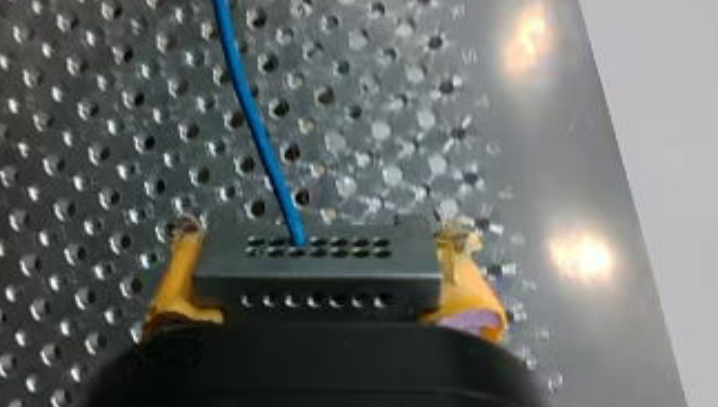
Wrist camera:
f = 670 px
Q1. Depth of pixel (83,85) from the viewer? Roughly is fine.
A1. ~29 centimeters

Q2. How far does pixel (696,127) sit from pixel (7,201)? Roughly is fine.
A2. ~30 centimeters

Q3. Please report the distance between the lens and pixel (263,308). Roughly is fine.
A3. ~11 centimeters

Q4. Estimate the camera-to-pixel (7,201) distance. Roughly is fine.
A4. ~29 centimeters

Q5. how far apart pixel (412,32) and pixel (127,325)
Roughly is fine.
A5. ~18 centimeters

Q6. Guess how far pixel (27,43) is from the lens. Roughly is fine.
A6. ~29 centimeters

